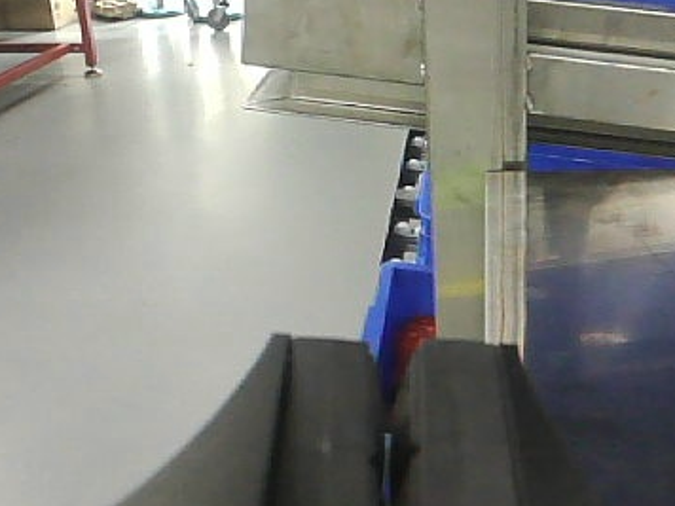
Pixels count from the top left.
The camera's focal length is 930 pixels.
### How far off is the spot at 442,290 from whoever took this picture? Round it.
approx. 63 centimeters

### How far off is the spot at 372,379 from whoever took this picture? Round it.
approx. 11 centimeters

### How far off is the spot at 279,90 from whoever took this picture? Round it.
approx. 67 centimeters

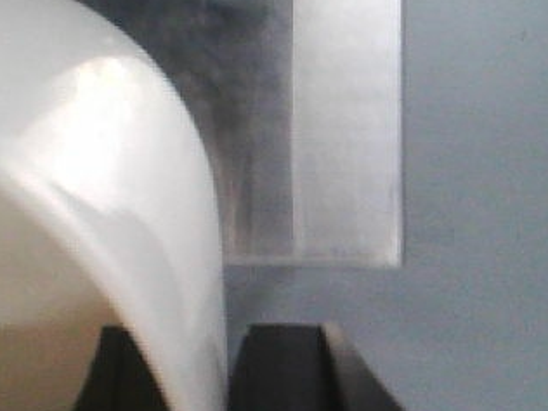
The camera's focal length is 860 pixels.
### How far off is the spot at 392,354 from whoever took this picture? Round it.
approx. 113 centimeters

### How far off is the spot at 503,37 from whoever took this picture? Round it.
approx. 105 centimeters

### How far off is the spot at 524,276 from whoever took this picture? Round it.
approx. 114 centimeters

